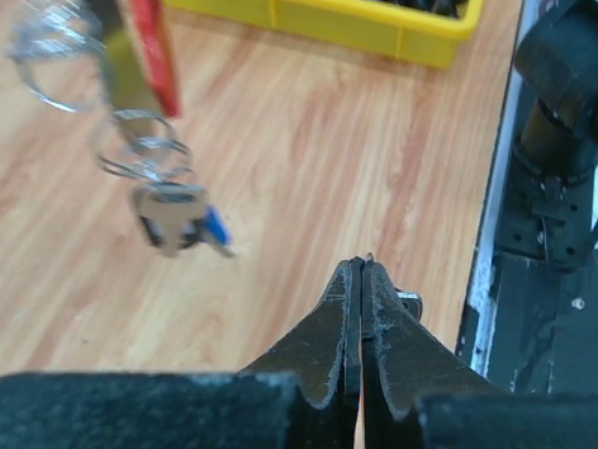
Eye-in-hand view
<question>What's the depth of the point at (18, 117) in this frame?
a: 137 mm
b: 501 mm
c: 961 mm
d: 262 mm</question>
<answer>b</answer>
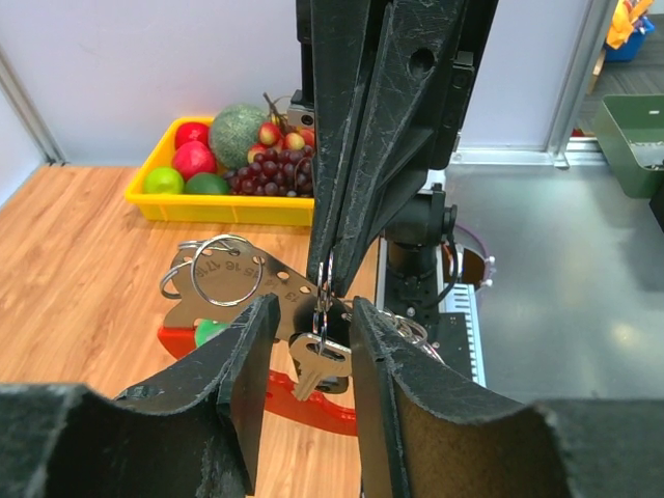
<question>What's the depth of the point at (106, 140) in this frame?
a: 463 mm
b: 231 mm
c: 930 mm
d: 1868 mm</question>
<answer>c</answer>
